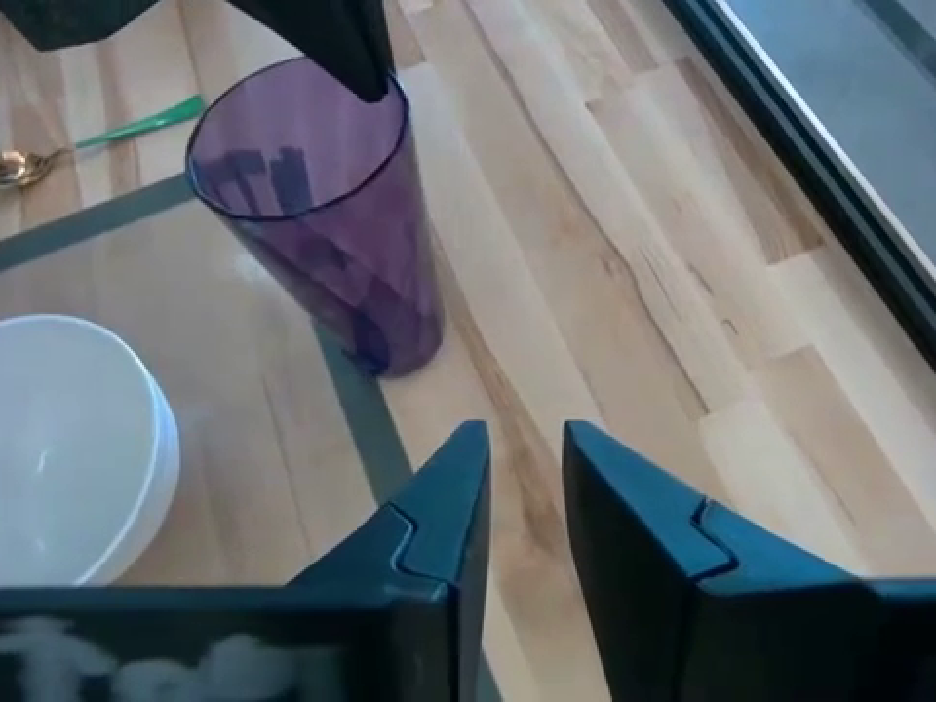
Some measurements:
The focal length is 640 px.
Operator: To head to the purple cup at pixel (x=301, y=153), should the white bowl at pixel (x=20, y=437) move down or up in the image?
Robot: up
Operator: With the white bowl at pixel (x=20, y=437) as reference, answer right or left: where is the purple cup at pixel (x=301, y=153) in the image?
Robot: right
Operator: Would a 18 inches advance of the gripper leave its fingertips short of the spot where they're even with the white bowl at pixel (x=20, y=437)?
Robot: No.
